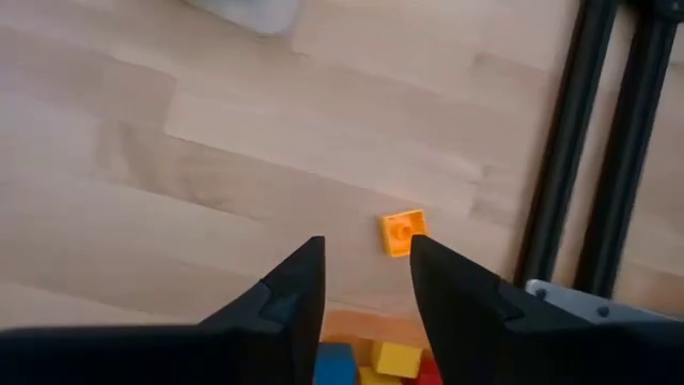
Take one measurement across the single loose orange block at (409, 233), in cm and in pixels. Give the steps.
Real size ≈ 3.6 cm
Endpoints: (382, 238), (426, 230)
Size in pixels = √((426 − 382)² + (238 − 230)²) = 45 px
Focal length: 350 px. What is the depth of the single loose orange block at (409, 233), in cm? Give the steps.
Depth = focal length × real size ÷ size in pixels = 350 × 3.6 ÷ 45 = 28.0 cm
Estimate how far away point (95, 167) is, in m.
0.274
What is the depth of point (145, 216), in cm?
27.7
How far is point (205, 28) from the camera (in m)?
0.281
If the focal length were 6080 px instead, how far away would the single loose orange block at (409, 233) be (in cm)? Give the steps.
Depth = focal length × real size ÷ size in pixels = 6080 × 3.6 ÷ 45 = 486.4 cm
